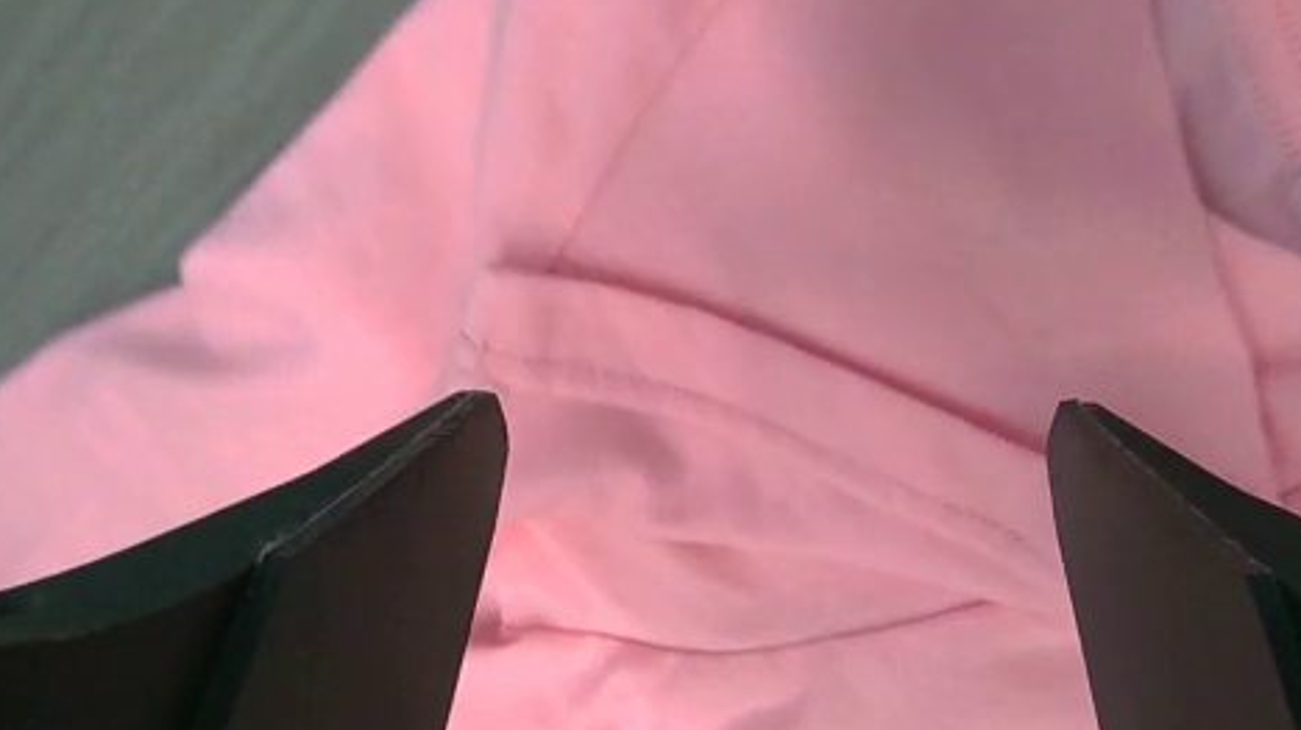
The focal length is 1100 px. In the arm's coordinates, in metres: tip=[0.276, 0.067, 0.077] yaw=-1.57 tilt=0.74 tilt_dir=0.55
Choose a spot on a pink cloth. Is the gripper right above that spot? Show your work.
Pink cloth: pixel (917, 71)
Where the gripper would land: (920, 313)
Gap right in the picture ≈ -0.002 m
Gap up in the picture ≈ 0.045 m
Picture right, in the arm's axes = (cos(yaw), sin(yaw)) = (cos(-1.57), sin(-1.57)) = (0.001, -1.000)
Picture up, in the arm's axes = (-sin(yaw), cos(yaw)) = (1.000, 0.001)
Move = gap right × picture right + gap up × picture up = -0.002 × (0.001, -1.000) + 0.045 × (1.000, 0.001) = (0.045, 0.002) m
Goal = tip + move = (0.276, 0.067) + (0.045, 0.002) = (0.321, 0.069) m
Distance to move = √(0.045² + 0.002²) = 0.045 m
Lined up (within 0.02 m)? 0.045 ≥ 0.02, so no
